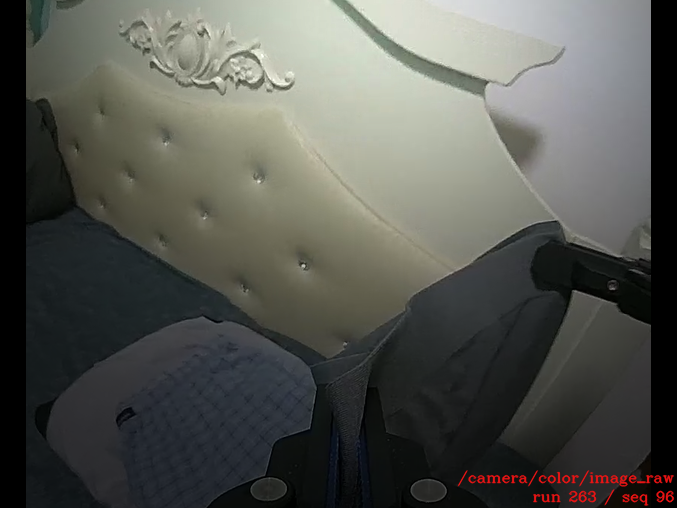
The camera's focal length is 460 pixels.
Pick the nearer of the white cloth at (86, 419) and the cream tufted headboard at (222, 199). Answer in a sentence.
Comparing the white cloth at (86, 419) and the cream tufted headboard at (222, 199), the smaller distance from the camera belongs to the white cloth.
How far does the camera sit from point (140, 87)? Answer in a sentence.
From the look of it, point (140, 87) is 69.5 centimeters from the camera.
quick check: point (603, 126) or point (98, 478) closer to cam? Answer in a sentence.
Of point (603, 126) and point (98, 478), the camera is closer to point (98, 478).
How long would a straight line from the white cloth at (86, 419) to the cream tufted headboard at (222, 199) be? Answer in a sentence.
The distance separating the white cloth at (86, 419) and the cream tufted headboard at (222, 199) is roughly 37.5 centimeters.
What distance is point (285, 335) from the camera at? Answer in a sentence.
In this image, the depth of point (285, 335) is roughly 71.9 centimeters.
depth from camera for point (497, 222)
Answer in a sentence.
In camera coordinates, point (497, 222) has a depth of 50.8 centimeters.
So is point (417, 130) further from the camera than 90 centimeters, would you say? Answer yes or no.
no
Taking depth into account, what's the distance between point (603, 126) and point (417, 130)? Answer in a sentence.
The direct distance between point (603, 126) and point (417, 130) works out to 24.0 centimeters.
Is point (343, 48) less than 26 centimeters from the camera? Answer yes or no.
no
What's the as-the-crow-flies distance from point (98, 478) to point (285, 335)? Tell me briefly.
Straight-line distance, point (98, 478) to point (285, 335): 38.5 centimeters.
